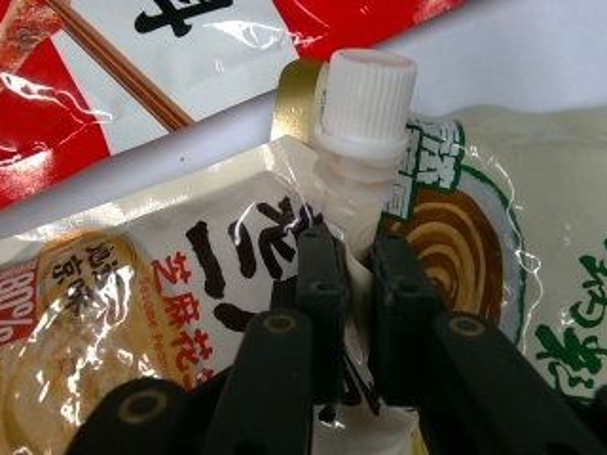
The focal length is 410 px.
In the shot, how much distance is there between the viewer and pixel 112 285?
102mm

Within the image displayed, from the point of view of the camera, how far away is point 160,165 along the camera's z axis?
0.118 metres

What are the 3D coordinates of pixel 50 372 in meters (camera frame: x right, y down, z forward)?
(-0.059, 0.034, 0.096)

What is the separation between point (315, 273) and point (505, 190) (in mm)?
58

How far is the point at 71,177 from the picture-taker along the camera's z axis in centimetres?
11.6

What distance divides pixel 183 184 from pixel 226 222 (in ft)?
0.062

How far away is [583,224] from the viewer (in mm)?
105

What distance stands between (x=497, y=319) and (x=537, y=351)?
0.045 feet

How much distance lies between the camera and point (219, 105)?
114 mm

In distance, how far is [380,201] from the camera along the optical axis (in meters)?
0.085

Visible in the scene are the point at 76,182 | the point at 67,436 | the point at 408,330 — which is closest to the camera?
the point at 408,330

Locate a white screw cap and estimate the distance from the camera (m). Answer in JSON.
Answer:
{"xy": [367, 90], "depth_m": 0.077}

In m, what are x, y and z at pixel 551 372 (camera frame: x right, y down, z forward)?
(0.064, 0.037, 0.105)

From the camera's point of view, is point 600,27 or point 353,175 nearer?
point 353,175

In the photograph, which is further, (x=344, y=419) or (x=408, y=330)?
(x=344, y=419)

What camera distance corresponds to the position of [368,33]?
0.118m

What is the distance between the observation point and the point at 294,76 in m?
0.114

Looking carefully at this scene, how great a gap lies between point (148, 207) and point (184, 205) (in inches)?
0.49
